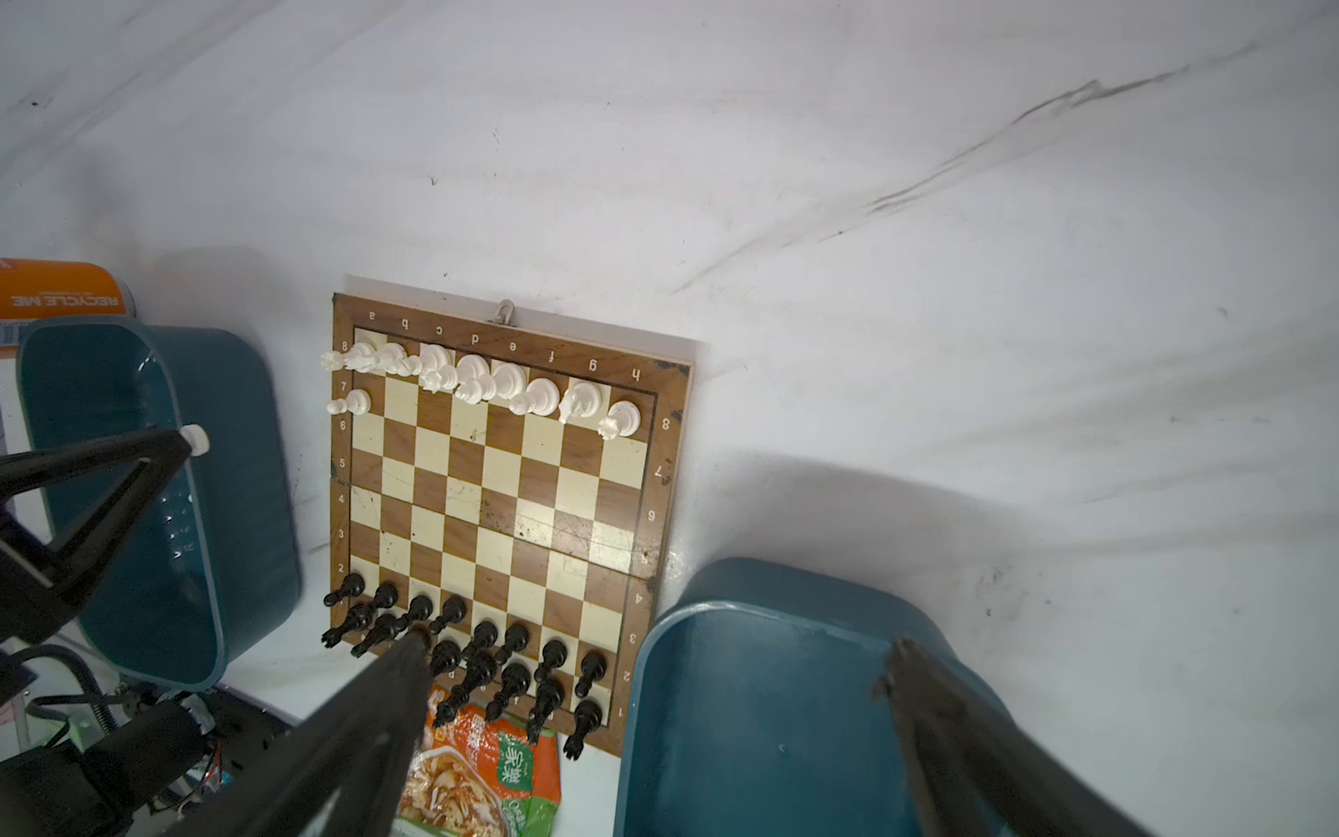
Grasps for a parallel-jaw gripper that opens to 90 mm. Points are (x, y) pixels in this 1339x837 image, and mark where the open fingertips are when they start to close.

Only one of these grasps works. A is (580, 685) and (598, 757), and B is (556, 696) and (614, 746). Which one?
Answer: A

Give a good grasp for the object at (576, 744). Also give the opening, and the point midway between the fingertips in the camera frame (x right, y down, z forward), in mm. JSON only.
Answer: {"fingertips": [[580, 695], [593, 748]], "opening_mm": 33, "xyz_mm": [-42, 189, 291]}

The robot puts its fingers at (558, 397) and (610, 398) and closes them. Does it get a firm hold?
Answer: Yes

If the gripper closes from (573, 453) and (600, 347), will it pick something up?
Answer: Yes

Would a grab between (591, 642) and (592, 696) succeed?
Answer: Yes

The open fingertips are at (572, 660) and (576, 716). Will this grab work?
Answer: No

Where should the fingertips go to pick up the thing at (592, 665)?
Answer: [[568, 654], [615, 689]]

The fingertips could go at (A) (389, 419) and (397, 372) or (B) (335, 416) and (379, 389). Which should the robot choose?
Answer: B

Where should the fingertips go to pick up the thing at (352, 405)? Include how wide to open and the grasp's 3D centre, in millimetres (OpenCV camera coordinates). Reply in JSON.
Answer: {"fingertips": [[354, 426], [361, 381]], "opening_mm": 30, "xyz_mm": [-193, 5, 304]}

